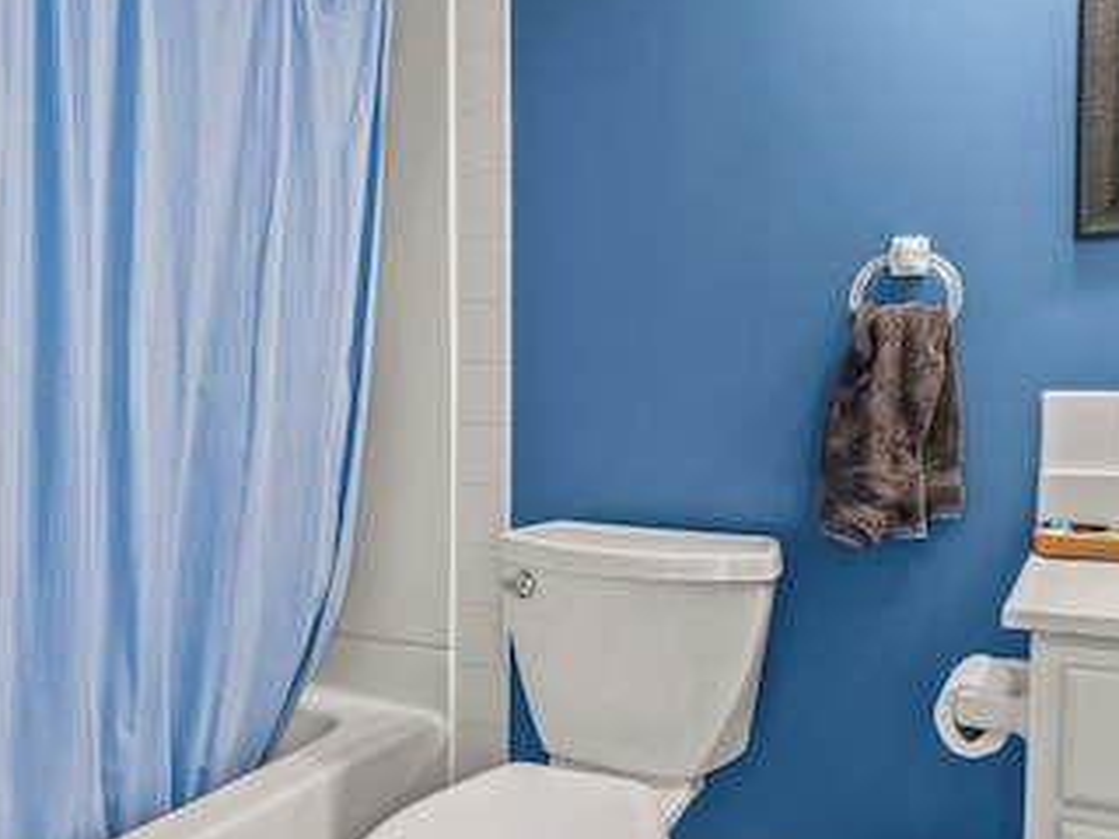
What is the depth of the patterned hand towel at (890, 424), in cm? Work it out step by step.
Opposite edges: (888, 302), (888, 542)
Real size ≈ 33.9 cm
Size in pixels = 542 − 302 = 240 px
Focal length ≈ 1010 px
Distance from the camera = focal length × real size / size in pixels = 1010 × 33.9 / 240 = 142.7 cm
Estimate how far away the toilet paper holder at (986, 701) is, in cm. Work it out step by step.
Opposite edges: (978, 654), (978, 760)
Real size ≈ 12.7 cm
Size in pixels = 760 − 654 = 106 px
Distance from the camera = focal length × real size / size in pixels = 1010 × 12.7 / 106 = 121.0 cm
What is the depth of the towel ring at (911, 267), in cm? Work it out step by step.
Opposite edges: (847, 292), (965, 292)
Real size ≈ 17.0 cm
Size in pixels = 965 − 847 = 118 px
Distance from the camera = focal length × real size / size in pixels = 1010 × 17.0 / 118 = 145.5 cm
